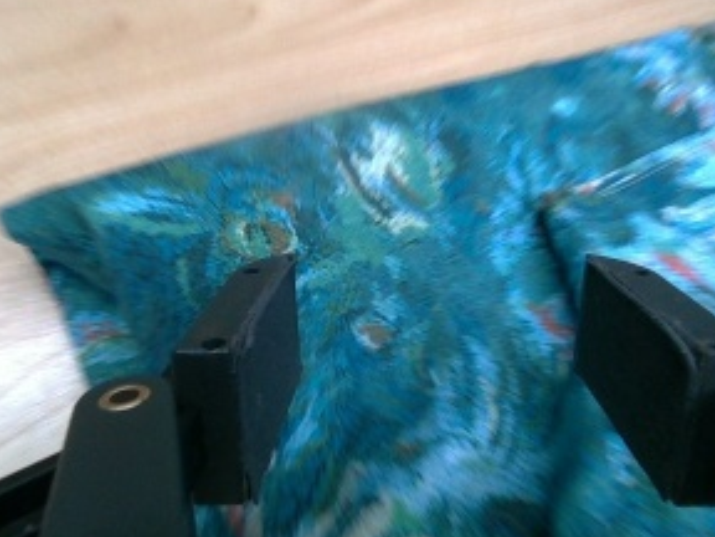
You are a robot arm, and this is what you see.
Q1. How far from the camera would you say the point at x=393, y=423 is? Report lengths in mm. Roughly is fine. Spell it out.
A1. one hundred twenty-four millimetres

Q2. Taking 60 millimetres as the threshold, is the point at x=204, y=247 beyond it from the camera?
A2. yes

Q3. Given 300 millimetres, is the point at x=328, y=207 nearer the camera than that?
A3. yes

Q4. Relative to the camera, is the point at x=179, y=43 nearer than the point at x=6, y=326?
A4. no

Q5. Depth estimate for the point at x=654, y=177, please. Report lengths in mm. Roughly is fine. Spell it out.
A5. one hundred eighty millimetres

Q6. How far into the scene is the point at x=60, y=28, counting from the camera? Report lengths in mm. Roughly is fine. Spell it out.
A6. one hundred sixty-five millimetres

Q7. Please give distance of the point at x=204, y=247 from the point at x=328, y=207. Report lengths in mm. Roughly is fine. Spell it out.
A7. thirty-three millimetres

Q8. Determine the distance from the point at x=6, y=326 to the point at x=393, y=423. Report lengths in mm. Roughly is fine. Spell it out.
A8. eighty-eight millimetres

